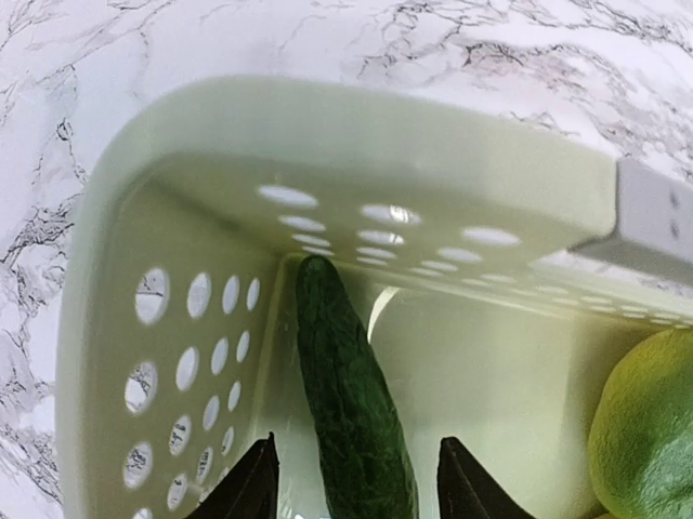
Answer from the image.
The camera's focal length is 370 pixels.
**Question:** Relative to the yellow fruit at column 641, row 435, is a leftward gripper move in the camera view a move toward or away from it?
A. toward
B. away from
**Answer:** B.

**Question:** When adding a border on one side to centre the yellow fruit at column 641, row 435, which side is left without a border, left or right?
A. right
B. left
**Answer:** B.

